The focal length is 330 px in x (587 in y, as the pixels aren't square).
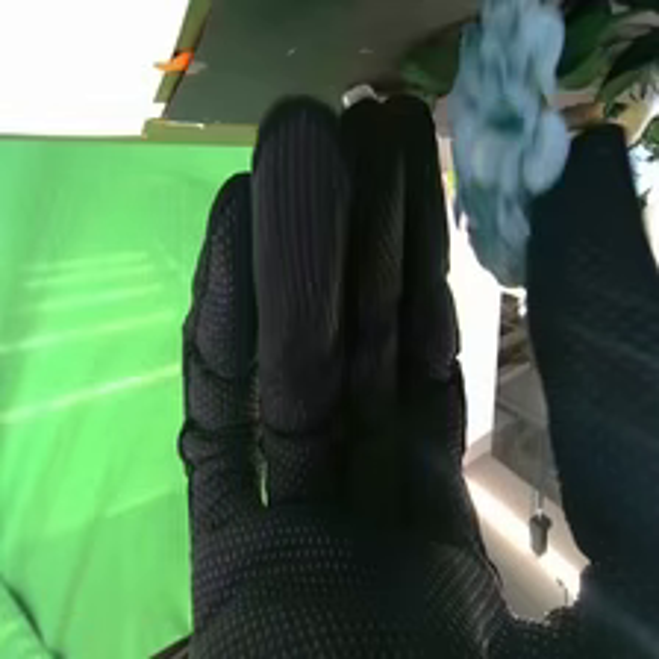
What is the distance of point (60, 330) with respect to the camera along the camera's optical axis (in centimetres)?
96.4

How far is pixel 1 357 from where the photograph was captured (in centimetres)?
90.6

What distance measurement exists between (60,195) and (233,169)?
0.509 metres

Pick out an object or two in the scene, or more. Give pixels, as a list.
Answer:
- pale-blue ruffled flower (507,125)

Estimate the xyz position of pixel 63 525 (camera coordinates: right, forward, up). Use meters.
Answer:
(-0.831, 1.015, -0.343)

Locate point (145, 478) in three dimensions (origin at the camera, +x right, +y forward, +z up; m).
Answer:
(-0.647, 1.143, -0.293)

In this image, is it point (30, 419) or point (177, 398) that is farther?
point (177, 398)

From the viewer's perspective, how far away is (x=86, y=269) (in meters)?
0.985

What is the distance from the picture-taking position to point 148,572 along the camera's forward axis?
118.6 cm

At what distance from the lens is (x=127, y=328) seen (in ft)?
3.492

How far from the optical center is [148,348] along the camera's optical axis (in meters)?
1.105

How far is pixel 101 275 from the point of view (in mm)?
1008

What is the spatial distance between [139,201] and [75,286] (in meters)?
0.229

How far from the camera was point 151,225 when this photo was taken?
3.523 ft

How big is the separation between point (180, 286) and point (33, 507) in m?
0.548

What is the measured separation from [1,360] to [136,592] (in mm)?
587
